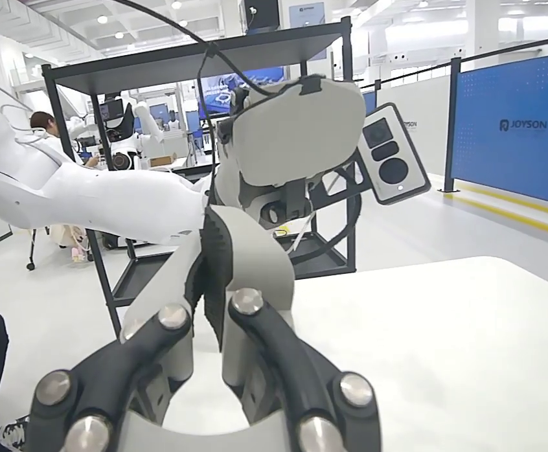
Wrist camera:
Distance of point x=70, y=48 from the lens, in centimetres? Looks like 400.9 centimetres.
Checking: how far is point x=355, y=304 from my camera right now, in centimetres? Point x=355, y=304 sits about 47.4 centimetres away.
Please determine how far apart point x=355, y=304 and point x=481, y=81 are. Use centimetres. About 239.5 centimetres, straight-line.
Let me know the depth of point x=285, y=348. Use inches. Estimated at 3.1 inches.
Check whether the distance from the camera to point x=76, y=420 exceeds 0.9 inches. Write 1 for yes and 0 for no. 1
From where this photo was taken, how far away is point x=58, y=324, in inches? Point x=58, y=324 sits about 56.7 inches away.
